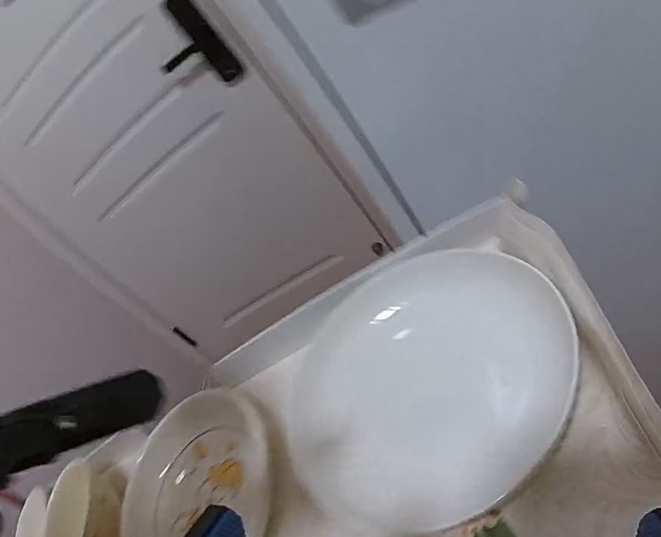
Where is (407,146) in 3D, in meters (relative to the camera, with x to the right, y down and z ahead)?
(0.052, -0.091, 0.332)

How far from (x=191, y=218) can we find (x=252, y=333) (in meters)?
0.442

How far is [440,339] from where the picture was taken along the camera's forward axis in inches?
10.62

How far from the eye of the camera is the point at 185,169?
3.756 feet

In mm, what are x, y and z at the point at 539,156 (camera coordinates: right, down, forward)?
(160, -97, 340)

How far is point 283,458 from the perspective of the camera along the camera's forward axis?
287 millimetres

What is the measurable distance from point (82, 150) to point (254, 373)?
103.0 cm

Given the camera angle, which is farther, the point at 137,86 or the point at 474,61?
the point at 137,86

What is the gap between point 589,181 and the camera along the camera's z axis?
354mm

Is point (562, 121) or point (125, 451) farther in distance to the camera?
point (125, 451)

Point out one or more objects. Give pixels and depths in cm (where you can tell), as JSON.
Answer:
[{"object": "plain white plate", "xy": [436, 385], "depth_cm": 25.2}, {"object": "cream bowl", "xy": [76, 522]}]

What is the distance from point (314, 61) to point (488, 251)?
16.8cm

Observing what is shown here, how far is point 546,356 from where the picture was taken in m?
0.220

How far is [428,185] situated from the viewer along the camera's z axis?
0.353 meters

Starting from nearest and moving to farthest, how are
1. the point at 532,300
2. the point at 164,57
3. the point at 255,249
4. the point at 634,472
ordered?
the point at 634,472
the point at 532,300
the point at 164,57
the point at 255,249

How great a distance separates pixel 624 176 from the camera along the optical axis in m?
0.350

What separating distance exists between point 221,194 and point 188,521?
0.993m

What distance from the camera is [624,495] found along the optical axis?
152 mm
